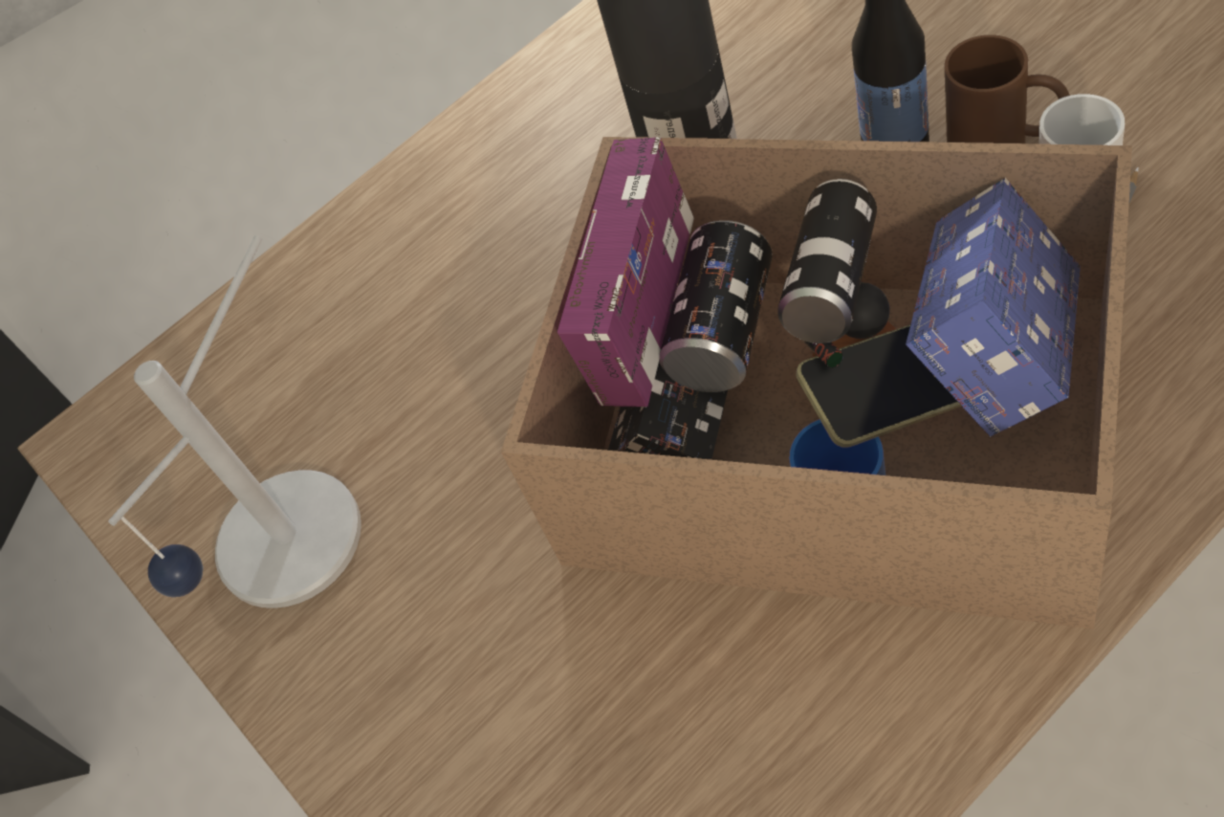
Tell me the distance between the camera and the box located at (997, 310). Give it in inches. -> Looks like 35.8in.
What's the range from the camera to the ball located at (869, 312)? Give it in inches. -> Looks like 40.4in.
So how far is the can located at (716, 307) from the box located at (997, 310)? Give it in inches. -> Around 8.2in, point to point.
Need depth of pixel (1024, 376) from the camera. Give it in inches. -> It's roughly 36.4in from the lens.
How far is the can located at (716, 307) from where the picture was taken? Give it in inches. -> 40.0in, roughly.
